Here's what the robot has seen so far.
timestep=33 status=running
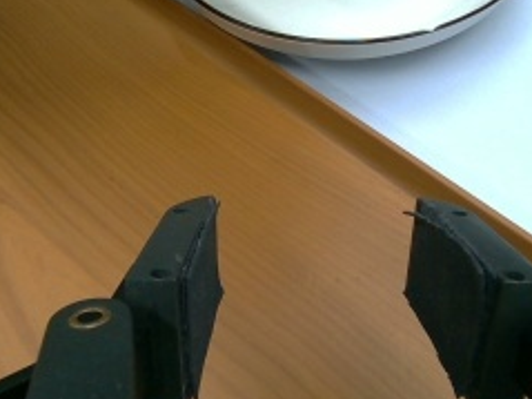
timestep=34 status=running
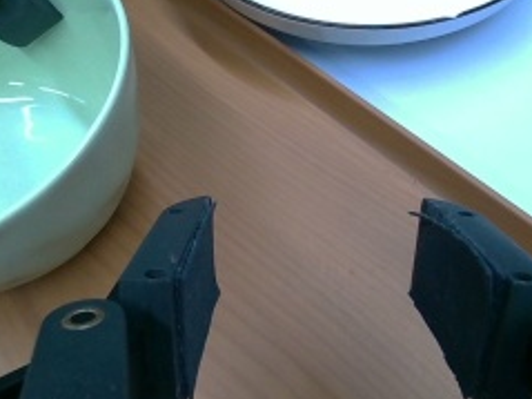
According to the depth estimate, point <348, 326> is 16.0 cm from the camera.
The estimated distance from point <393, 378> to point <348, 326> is 2.1 cm.
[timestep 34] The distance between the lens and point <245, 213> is 18.1 cm.
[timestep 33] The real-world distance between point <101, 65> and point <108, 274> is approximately 10.7 cm.
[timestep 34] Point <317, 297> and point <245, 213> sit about 4.1 cm from each other.
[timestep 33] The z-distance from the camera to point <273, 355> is 16.1 cm.
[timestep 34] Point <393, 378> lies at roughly 15.1 cm from the camera.
